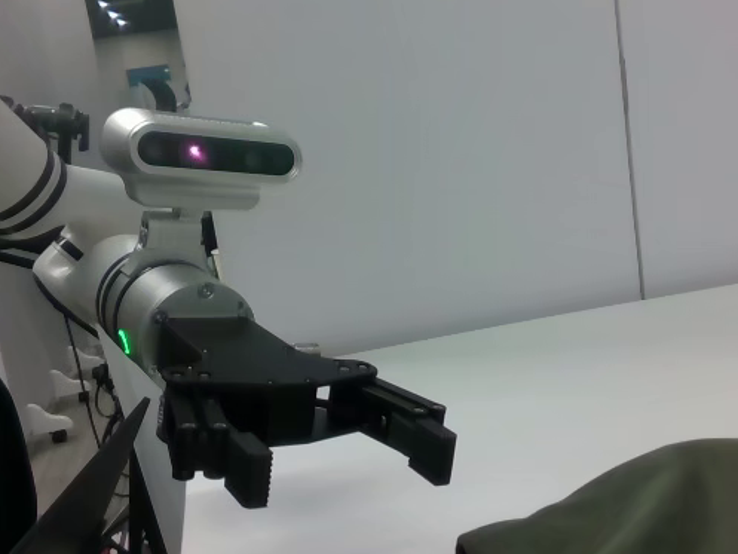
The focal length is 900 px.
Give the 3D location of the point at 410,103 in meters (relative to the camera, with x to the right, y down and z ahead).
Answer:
(0.038, -0.159, 0.817)

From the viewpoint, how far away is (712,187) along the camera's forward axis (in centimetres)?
88.0

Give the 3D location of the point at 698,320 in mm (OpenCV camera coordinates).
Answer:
(284, 37, 788)

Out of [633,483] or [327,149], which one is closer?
[633,483]

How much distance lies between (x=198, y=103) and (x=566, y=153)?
0.346 m

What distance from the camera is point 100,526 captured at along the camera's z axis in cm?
83.2

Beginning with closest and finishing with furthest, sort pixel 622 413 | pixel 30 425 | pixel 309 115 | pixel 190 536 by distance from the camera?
pixel 190 536 → pixel 622 413 → pixel 309 115 → pixel 30 425

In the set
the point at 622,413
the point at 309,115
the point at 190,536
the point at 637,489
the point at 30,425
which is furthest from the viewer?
the point at 30,425

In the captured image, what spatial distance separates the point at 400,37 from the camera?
31.59 inches

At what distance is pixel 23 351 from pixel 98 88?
2096 mm

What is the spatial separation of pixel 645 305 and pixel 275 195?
362mm

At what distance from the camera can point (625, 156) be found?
2.837 ft

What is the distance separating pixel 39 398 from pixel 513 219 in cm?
279.9

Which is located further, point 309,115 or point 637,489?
point 309,115

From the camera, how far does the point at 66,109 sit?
206.8 cm

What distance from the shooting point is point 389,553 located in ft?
1.538

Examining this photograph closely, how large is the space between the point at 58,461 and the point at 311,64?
2492 millimetres

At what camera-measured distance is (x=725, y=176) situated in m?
0.879

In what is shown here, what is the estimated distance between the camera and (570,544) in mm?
398

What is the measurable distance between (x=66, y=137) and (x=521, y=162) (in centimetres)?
150.6

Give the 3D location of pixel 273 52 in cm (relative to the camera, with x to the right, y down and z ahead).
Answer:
(-8.4, -19.8, 78.6)

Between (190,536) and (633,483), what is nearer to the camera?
(633,483)

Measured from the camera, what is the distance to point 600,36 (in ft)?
2.741
